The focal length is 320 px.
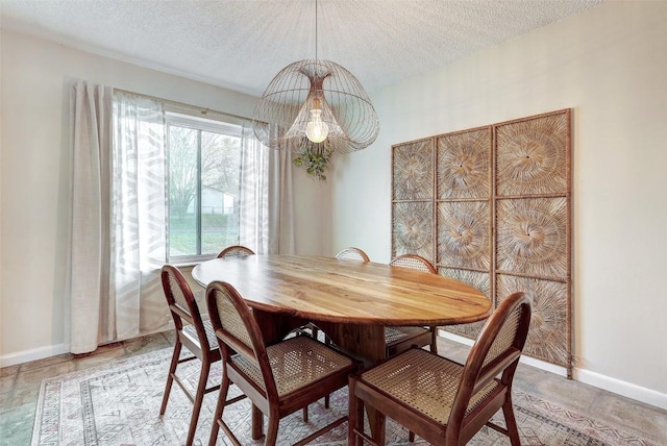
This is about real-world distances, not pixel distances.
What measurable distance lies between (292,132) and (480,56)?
179cm

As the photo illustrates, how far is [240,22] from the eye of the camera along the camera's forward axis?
7.36ft

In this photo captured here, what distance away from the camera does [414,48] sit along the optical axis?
260cm

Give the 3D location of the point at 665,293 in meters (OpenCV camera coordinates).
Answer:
(1.93, 0.41, 1.88)

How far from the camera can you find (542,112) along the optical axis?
233 centimetres

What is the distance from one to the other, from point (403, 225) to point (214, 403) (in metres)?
2.18

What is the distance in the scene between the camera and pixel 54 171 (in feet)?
8.20

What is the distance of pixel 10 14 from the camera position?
7.08 ft

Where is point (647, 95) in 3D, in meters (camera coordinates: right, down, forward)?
(1.86, -0.76, 1.92)

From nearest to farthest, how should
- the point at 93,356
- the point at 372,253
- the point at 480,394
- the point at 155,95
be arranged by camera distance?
1. the point at 480,394
2. the point at 93,356
3. the point at 155,95
4. the point at 372,253

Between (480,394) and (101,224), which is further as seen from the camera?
(101,224)

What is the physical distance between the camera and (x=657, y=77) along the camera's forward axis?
1.89 m

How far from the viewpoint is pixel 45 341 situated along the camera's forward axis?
8.21 ft

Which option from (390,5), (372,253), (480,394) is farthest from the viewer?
(372,253)

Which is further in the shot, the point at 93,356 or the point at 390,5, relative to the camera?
the point at 93,356

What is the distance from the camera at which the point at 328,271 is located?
1.91 meters

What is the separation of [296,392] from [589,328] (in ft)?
6.86

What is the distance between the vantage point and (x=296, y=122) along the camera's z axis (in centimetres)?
194

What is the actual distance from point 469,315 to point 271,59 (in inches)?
103

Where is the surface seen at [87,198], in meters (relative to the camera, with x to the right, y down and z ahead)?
(-1.94, -0.19, 2.54)

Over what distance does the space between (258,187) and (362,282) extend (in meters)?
2.28

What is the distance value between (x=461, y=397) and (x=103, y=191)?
295 cm

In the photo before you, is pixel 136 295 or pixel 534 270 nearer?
pixel 534 270
